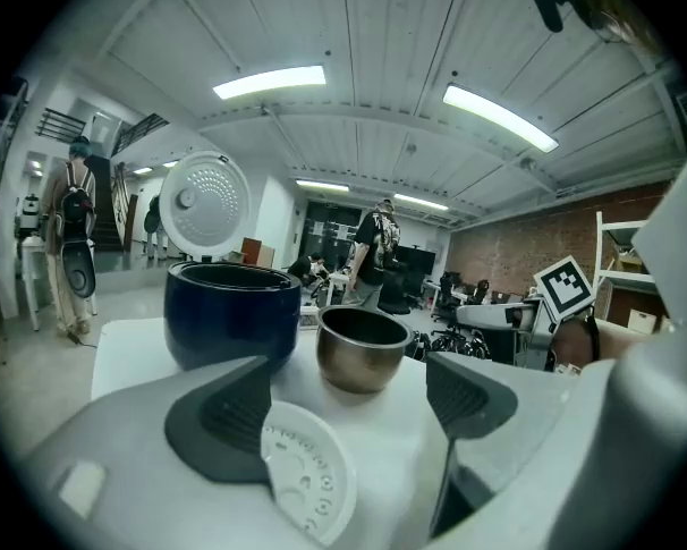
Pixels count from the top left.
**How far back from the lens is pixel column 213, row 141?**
2316 mm.

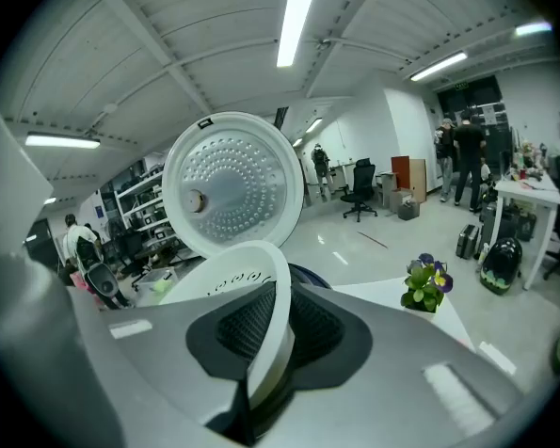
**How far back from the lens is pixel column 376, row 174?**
2612 mm.

